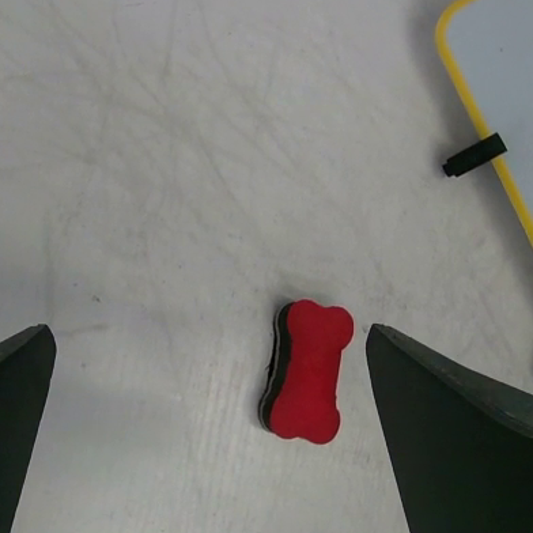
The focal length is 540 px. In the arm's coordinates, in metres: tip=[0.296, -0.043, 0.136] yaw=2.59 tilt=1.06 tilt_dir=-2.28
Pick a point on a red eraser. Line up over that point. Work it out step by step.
Red eraser: pixel (313, 332)
Where the gripper would land: (147, 347)
Error right in the picture ≈ 0.083 m
Error up in the picture ≈ 0.008 m
Picture right, in the arm's axes = (cos(yaw), sin(yaw)) = (cos(2.59), sin(2.59)) = (-0.852, 0.524)
Picture up, in the arm's axes = (-sin(yaw), cos(yaw)) = (-0.524, -0.852)
Move = error right × picture right + error up × picture up = 0.083 × (-0.852, 0.524) + 0.008 × (-0.524, -0.852) = (-0.075, 0.037) m
Target = tip + move = (0.296, -0.043) + (-0.075, 0.037) = (0.221, -0.006) m
Length of the move = √((-0.075)² + 0.037²) = 0.084 m
Already lined up (within 0.02 m)? 0.084 ≥ 0.02, so no
